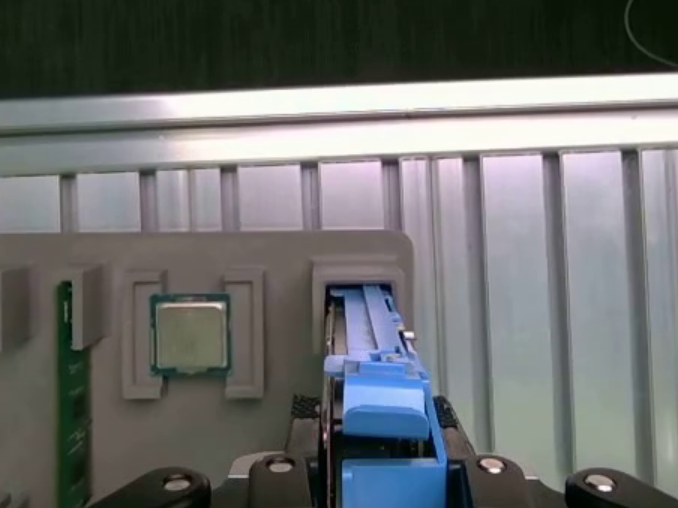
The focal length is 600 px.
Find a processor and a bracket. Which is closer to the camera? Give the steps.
Processor: pixel (189, 333), depth ≈ 26.8 cm
Bracket: pixel (377, 400), depth ≈ 12.6 cm
Depths: 12.6 < 26.8
Closer to the camera: bracket
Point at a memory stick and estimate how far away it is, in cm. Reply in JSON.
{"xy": [71, 400], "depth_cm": 26.3}
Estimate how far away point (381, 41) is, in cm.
111.3
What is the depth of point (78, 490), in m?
0.266
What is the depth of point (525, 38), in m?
1.117
